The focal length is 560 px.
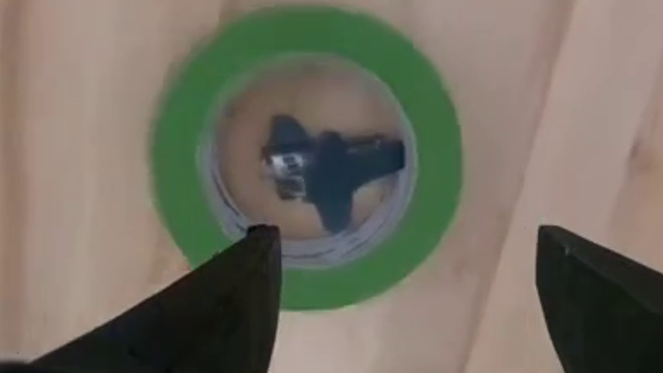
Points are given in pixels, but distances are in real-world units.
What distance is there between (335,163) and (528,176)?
97mm

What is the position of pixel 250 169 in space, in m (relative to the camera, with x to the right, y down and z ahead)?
(-0.033, -0.008, 0.238)

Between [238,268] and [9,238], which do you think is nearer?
[238,268]

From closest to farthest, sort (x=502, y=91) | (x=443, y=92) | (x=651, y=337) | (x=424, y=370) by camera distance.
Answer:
1. (x=651, y=337)
2. (x=443, y=92)
3. (x=502, y=91)
4. (x=424, y=370)

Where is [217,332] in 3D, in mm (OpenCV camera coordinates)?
(-14, 18, 73)

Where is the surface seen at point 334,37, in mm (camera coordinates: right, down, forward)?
(1, -53, 199)

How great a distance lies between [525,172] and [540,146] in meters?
0.01

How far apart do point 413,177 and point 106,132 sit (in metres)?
0.12

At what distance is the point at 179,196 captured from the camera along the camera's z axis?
0.21 metres

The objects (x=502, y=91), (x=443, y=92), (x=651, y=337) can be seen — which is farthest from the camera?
(x=502, y=91)

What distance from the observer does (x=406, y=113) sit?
0.21 m

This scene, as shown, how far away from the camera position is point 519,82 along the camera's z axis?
0.23 m

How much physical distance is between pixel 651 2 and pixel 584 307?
196 millimetres

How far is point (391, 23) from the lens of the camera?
0.735 feet

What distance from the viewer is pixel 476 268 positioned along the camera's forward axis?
10.08 inches

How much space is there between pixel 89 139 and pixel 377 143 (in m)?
0.12

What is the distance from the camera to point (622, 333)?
0.252ft

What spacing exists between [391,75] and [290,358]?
0.458 feet

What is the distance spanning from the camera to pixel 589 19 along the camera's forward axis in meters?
0.23

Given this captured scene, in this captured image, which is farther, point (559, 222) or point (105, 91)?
point (559, 222)

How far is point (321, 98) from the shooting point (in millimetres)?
231

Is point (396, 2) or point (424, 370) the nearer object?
point (396, 2)

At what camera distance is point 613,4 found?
22.6 centimetres
